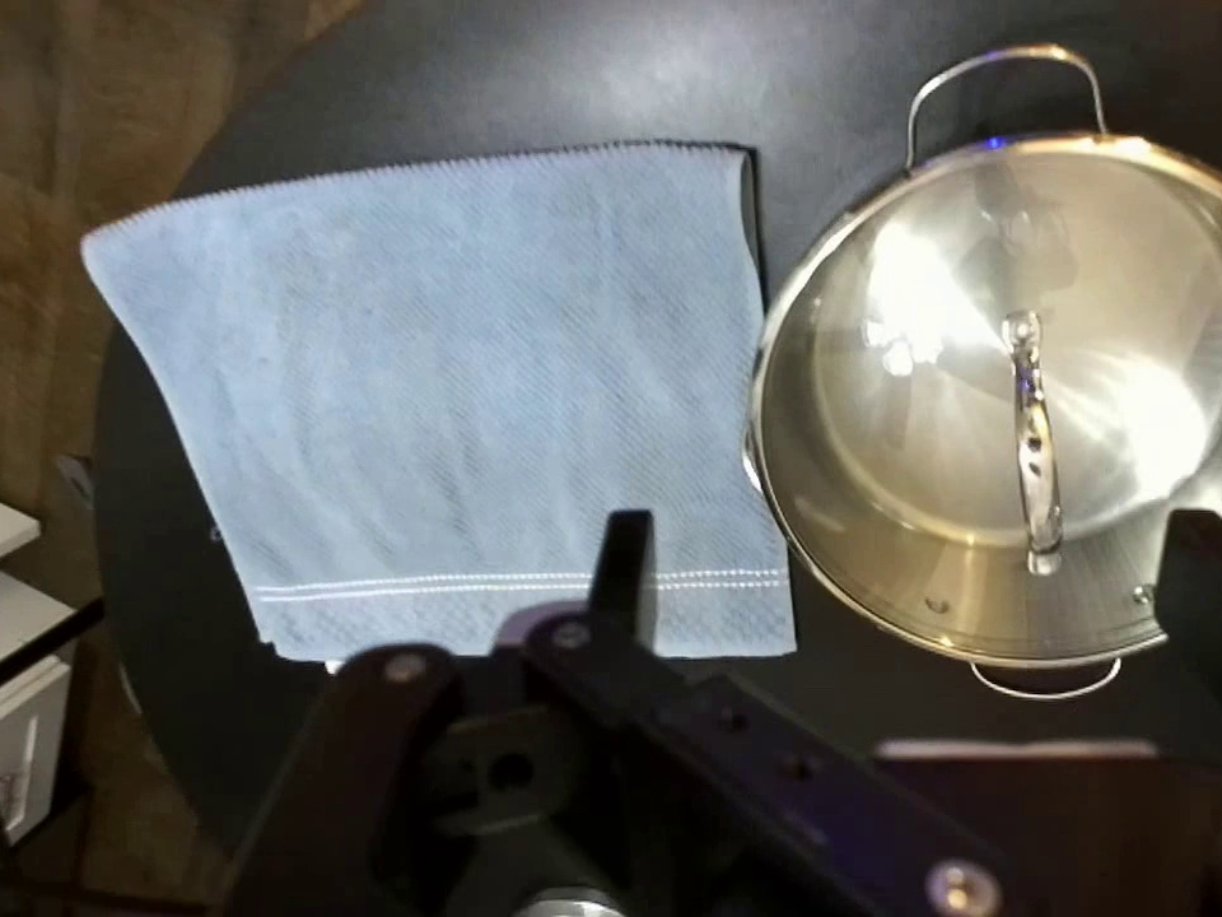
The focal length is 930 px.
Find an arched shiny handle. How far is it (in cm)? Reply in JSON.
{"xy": [1032, 440], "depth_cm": 35.9}
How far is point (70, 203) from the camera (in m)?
1.530
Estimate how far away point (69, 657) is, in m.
2.062
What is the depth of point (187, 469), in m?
0.678
